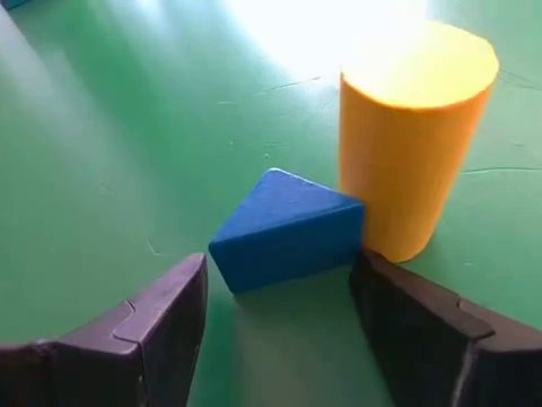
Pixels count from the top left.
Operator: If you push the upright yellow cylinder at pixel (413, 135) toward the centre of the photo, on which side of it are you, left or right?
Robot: right
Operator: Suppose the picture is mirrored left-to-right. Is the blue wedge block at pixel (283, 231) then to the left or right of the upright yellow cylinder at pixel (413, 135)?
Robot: right
